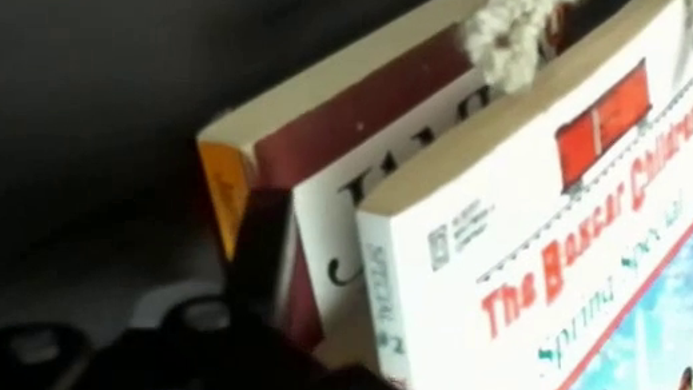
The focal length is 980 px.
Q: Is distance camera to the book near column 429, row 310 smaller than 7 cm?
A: no
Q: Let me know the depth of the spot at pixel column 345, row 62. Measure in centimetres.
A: approximately 19 cm
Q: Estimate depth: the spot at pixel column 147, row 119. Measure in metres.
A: approximately 0.16 m
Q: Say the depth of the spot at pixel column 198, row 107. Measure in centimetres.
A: approximately 17 cm
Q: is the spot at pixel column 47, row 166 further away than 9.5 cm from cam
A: yes
